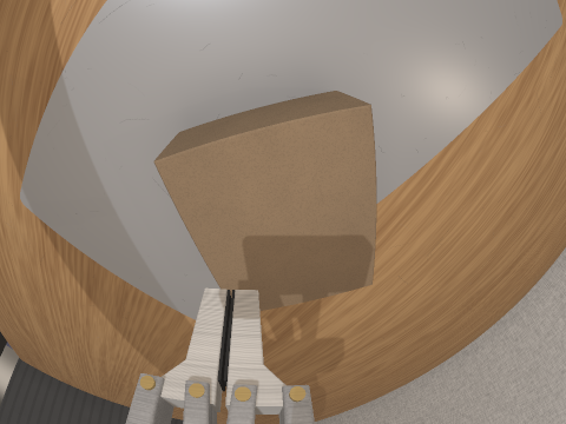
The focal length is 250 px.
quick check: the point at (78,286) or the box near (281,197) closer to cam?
box near (281,197)
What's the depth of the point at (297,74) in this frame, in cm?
13.0
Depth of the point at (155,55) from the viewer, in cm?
11.1
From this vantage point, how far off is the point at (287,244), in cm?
13.3
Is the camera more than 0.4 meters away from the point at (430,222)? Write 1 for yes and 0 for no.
0
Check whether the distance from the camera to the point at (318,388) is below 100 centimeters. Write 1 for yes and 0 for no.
1
